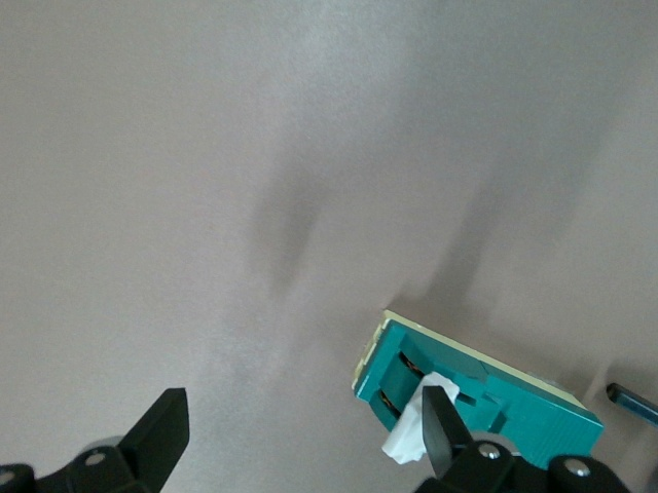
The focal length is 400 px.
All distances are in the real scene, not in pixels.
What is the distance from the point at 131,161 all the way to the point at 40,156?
5.0 cm

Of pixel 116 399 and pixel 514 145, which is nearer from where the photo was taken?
pixel 514 145

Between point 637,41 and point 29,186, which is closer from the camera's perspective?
point 637,41

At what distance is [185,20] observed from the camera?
0.653 feet

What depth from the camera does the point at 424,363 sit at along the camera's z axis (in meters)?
0.18

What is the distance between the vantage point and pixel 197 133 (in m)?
0.21

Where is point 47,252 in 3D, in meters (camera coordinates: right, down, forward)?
(-0.159, 0.002, 0.220)

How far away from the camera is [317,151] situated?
207 mm

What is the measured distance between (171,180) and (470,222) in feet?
0.53

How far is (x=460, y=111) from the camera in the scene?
0.20 meters

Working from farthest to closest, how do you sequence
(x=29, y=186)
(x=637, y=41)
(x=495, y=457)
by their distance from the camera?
(x=29, y=186)
(x=637, y=41)
(x=495, y=457)

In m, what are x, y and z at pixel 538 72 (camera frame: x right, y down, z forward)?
(0.104, -0.088, 0.198)

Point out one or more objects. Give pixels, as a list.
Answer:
- white lever (417, 435)

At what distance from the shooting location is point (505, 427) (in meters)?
0.19

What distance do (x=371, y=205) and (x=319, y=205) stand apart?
0.03 m

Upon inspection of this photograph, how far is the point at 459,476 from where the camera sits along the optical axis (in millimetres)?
92

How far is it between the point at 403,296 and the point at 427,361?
0.05m

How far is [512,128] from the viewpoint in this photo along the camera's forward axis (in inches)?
7.98
